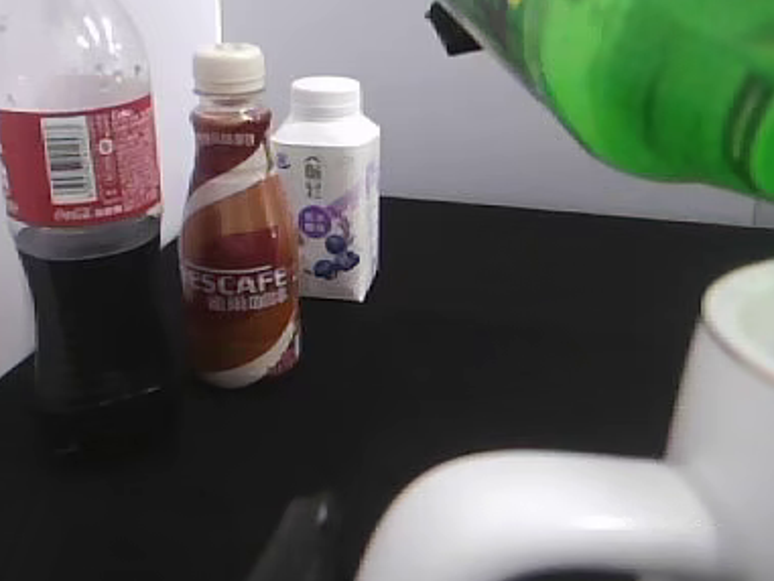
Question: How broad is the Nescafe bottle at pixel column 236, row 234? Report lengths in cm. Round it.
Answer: 5cm

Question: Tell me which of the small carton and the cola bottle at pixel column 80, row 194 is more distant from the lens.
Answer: the small carton

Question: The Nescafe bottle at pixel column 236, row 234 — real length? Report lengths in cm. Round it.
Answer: 15cm

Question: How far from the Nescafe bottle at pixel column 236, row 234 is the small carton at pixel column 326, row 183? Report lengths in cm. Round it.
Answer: 10cm

